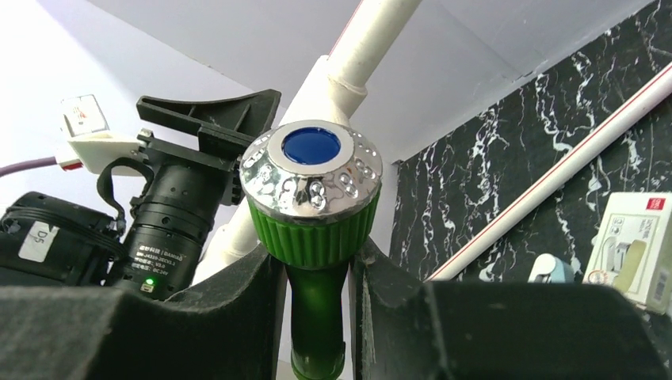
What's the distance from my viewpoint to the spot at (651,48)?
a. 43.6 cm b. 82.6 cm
a

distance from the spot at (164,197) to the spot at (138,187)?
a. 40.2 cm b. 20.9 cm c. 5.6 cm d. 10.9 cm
a

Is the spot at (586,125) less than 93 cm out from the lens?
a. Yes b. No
a

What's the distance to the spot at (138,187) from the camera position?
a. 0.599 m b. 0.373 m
a

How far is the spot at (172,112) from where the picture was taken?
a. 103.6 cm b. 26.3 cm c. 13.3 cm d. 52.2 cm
b

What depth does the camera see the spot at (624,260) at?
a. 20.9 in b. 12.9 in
b

